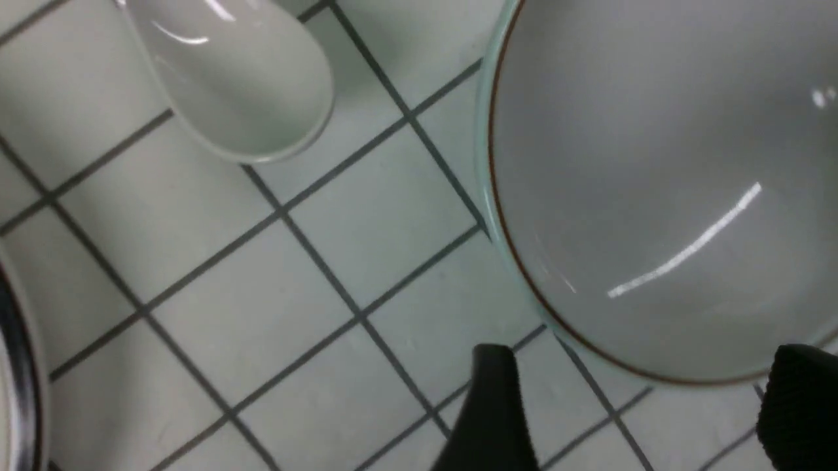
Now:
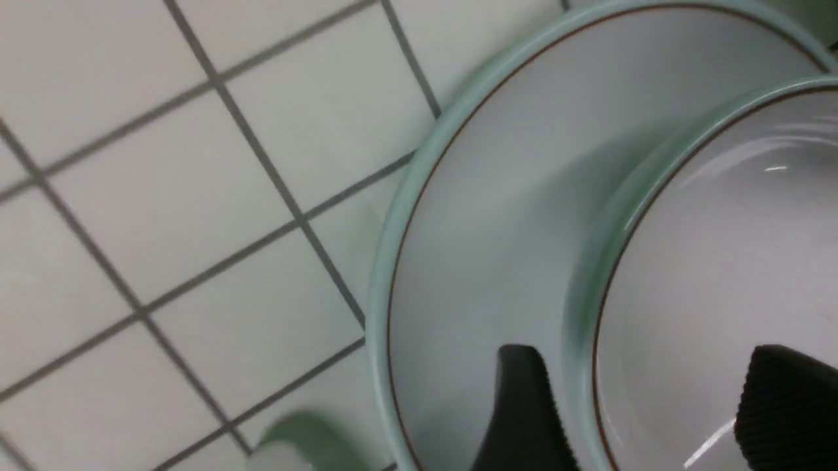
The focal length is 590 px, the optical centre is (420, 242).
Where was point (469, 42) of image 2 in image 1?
out of view
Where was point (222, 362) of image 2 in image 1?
out of view
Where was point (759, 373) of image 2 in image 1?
on the gripper
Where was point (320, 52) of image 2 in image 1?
out of view
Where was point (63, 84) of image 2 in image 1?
out of view
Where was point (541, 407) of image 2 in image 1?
on the gripper
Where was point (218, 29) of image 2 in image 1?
out of view
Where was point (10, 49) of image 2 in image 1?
out of view
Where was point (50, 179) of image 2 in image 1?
out of view
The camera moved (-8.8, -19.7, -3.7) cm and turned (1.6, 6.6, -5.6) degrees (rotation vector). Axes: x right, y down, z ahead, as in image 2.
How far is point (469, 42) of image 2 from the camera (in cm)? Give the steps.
In image 1: out of view, so can't triangulate
Estimated depth ≈ 16.7 cm
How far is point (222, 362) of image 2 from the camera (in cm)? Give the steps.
In image 1: out of view, so can't triangulate
Estimated depth ≈ 16.5 cm
